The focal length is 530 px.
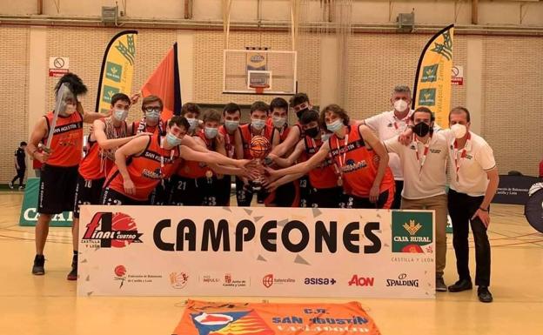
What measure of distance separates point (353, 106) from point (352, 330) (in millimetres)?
16061

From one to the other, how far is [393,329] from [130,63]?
28.5 feet

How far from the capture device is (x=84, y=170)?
19.7 ft

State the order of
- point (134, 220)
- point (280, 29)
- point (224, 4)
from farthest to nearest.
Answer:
1. point (280, 29)
2. point (224, 4)
3. point (134, 220)

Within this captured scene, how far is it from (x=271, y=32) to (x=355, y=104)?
4006 millimetres

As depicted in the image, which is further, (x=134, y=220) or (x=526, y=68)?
(x=526, y=68)

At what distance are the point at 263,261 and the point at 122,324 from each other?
148 centimetres

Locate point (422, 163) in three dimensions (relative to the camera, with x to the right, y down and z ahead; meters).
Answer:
(1.59, -0.05, 5.62)

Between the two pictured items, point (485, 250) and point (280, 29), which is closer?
point (485, 250)

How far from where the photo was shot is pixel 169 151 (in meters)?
5.38

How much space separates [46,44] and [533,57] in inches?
697

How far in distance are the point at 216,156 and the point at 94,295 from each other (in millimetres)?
1798

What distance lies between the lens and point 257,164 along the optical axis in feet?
18.5

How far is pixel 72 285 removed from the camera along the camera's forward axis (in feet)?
18.4

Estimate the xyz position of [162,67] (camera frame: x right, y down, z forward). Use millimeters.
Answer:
(-2039, -1868, 9961)

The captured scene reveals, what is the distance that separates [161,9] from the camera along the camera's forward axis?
62.9 ft

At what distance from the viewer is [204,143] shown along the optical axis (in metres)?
5.96

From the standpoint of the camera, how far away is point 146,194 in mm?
5582

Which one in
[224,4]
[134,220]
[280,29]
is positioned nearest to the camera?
[134,220]

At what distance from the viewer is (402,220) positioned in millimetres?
5227

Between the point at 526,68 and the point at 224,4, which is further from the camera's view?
the point at 526,68

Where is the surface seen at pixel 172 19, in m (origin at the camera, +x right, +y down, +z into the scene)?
(-3.53, -5.29, 19.08)

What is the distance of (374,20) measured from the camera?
1936 cm
